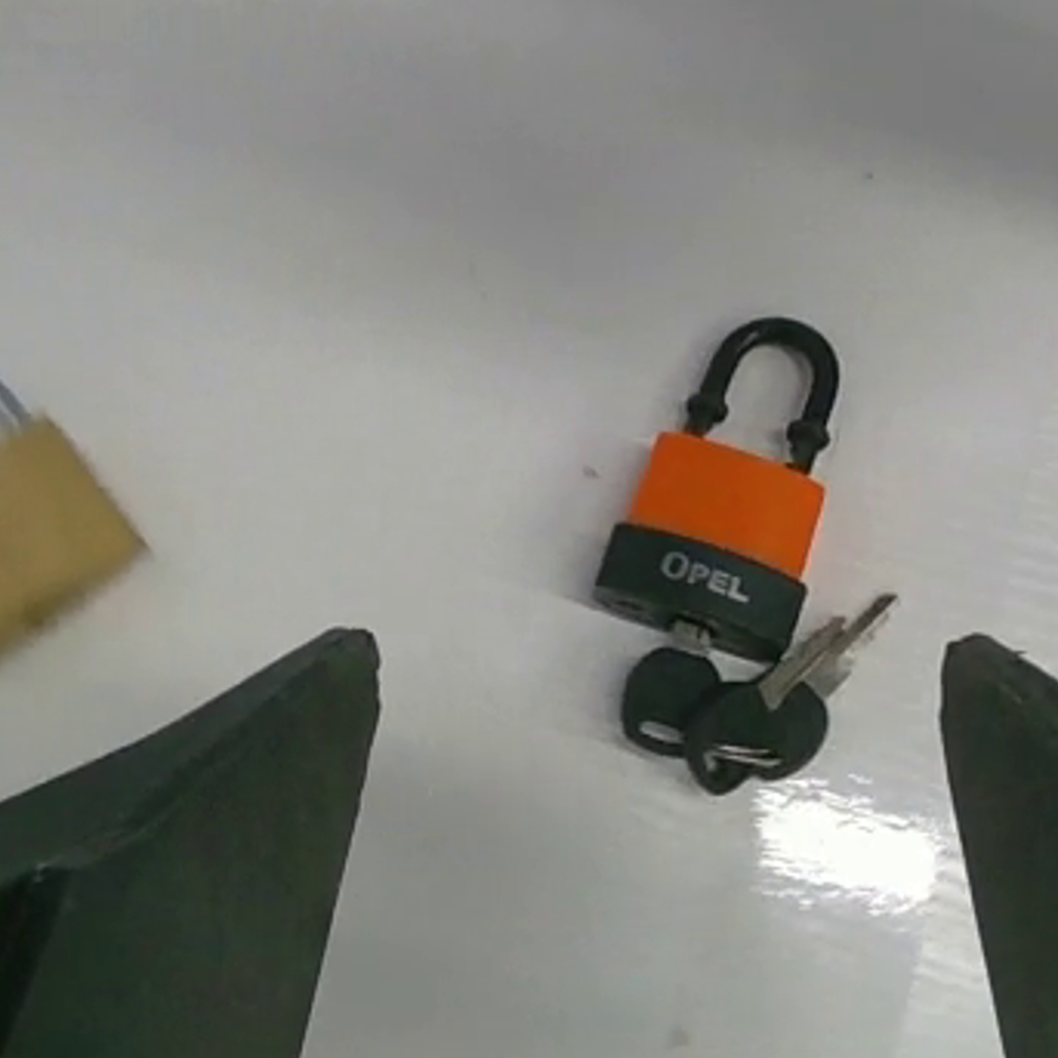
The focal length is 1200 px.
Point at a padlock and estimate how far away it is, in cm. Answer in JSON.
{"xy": [714, 547], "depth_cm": 26.3}
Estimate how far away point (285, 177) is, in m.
0.31
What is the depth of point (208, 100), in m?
0.32
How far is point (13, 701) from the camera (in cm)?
27.2
